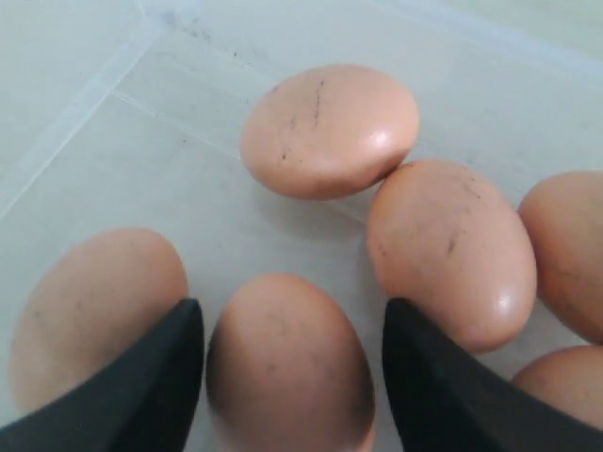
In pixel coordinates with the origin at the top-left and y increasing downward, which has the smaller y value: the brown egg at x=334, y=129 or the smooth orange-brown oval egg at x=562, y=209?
The brown egg.
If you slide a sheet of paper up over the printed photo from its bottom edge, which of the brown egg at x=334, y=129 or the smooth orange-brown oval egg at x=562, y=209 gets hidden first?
The smooth orange-brown oval egg.
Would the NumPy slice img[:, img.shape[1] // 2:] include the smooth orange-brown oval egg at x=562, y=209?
Yes.
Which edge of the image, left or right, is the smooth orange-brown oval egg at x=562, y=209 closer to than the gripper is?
Right.
